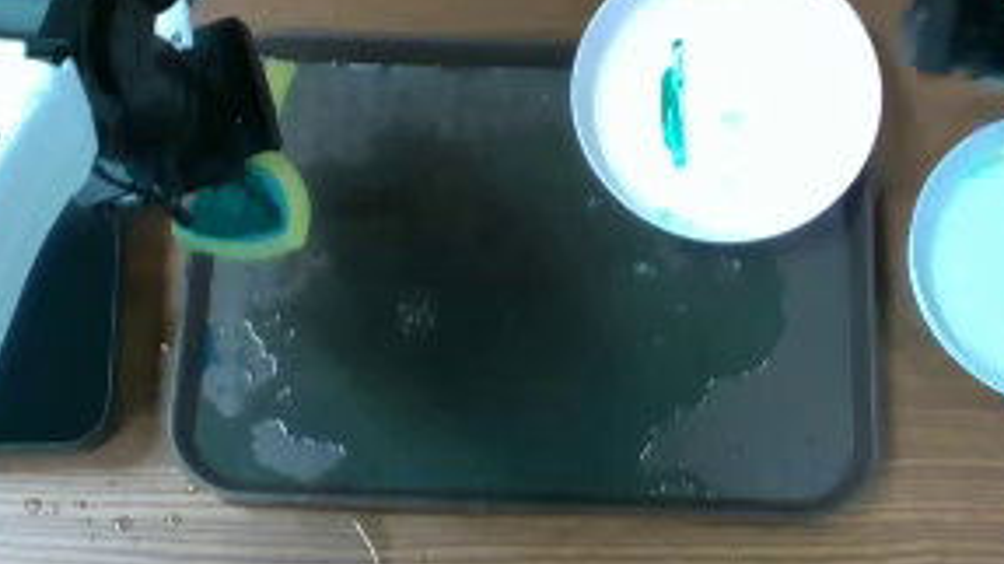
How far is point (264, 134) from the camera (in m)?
0.741
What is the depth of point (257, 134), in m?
0.742
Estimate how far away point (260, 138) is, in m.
0.742
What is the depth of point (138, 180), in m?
0.749
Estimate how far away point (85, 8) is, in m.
0.565
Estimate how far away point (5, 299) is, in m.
0.530
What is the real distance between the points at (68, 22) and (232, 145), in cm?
19.0
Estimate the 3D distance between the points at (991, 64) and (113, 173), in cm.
41.8
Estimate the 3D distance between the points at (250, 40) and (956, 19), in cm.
33.2
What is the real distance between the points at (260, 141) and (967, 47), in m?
0.335
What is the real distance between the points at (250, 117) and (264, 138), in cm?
1.2
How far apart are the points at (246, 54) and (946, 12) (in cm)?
33.6
